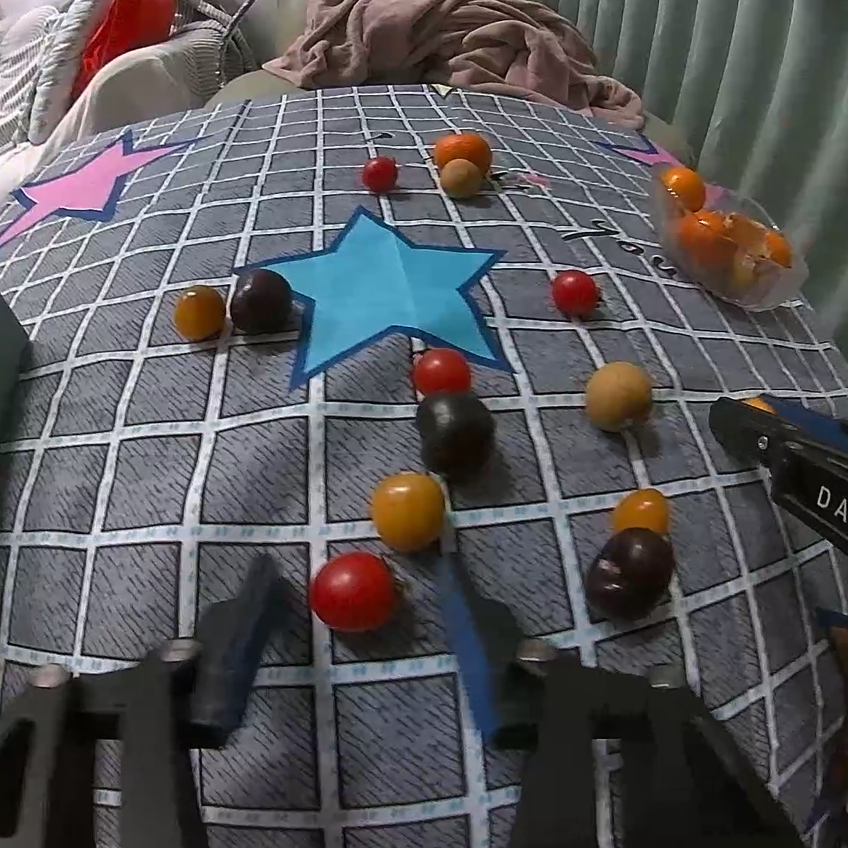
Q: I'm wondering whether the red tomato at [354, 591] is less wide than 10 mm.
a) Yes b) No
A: b
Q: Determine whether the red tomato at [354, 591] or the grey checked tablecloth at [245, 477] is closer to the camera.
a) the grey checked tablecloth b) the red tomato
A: b
